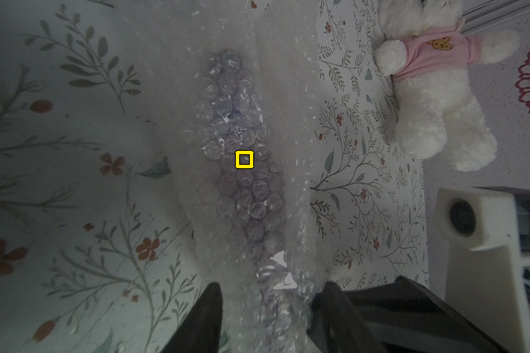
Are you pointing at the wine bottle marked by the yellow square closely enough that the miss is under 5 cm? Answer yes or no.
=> Yes
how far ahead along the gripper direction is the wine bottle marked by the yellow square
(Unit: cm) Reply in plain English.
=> 4.6 cm or so.
